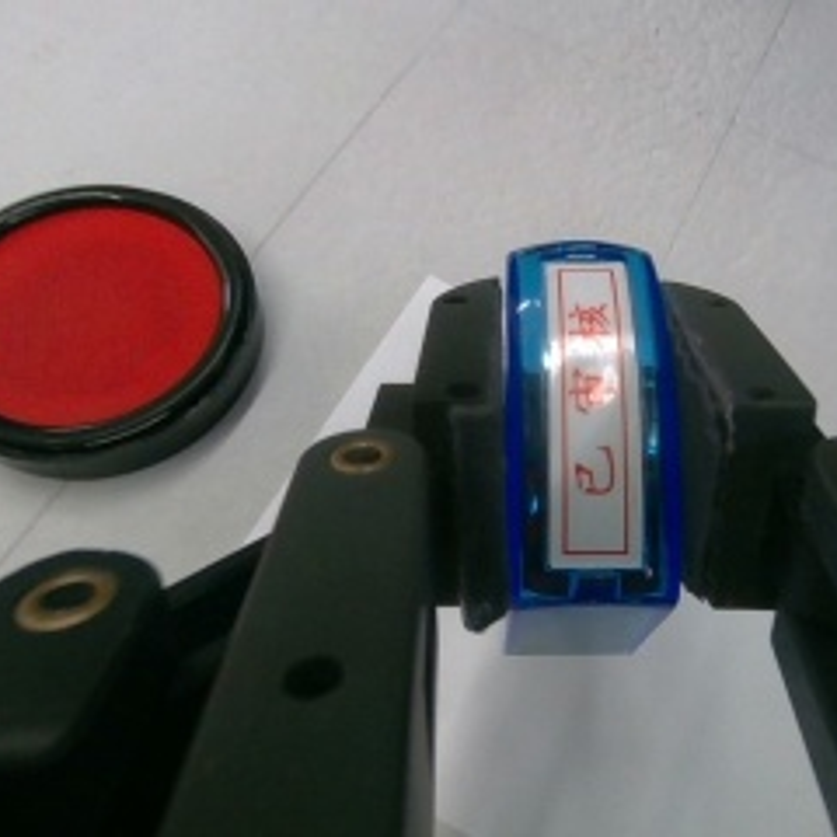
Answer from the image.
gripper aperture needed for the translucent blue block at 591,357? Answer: Approximately 2.0 centimeters.
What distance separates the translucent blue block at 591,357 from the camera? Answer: The depth is 8.4 centimeters.
